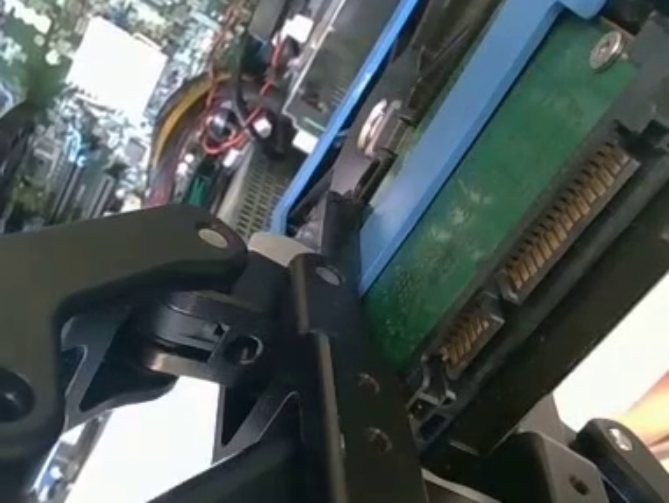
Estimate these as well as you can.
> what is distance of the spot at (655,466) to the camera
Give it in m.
About 0.112m.
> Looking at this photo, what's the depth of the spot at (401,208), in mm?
About 133mm.
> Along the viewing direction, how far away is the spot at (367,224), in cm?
About 14.5cm.
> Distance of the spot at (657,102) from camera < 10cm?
Yep.
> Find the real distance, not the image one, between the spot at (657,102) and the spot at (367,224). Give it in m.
About 0.069m.
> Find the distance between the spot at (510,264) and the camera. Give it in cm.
About 10.2cm.
